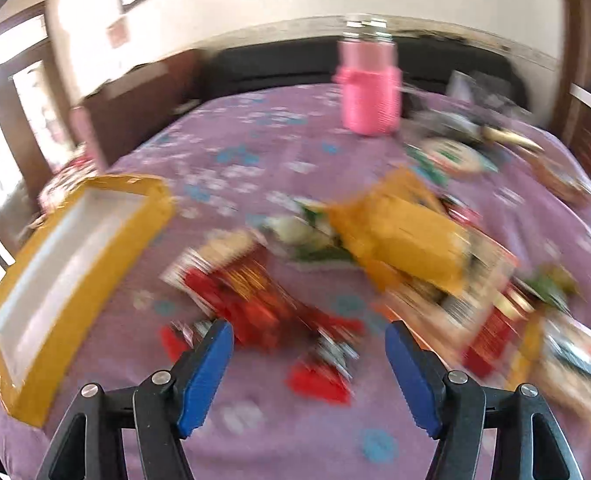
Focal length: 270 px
Operator: Let me know the depth of pixel [310, 376].
Robot: 14 centimeters.
Operator: Let me know the depth of pixel [294, 277].
Robot: 21 centimeters.
Operator: Let me know the depth of pixel [133, 99].
Robot: 113 centimeters.
Operator: Let me know the depth of pixel [248, 328].
Robot: 17 centimeters.
Operator: Let me know the depth of pixel [314, 232].
Robot: 21 centimeters.
Operator: Let me know the depth of pixel [430, 341].
Robot: 15 centimeters.
Operator: Estimate how far pixel [294, 277] lies from pixel [314, 232] in the physical scene.
Robot: 4 centimeters.
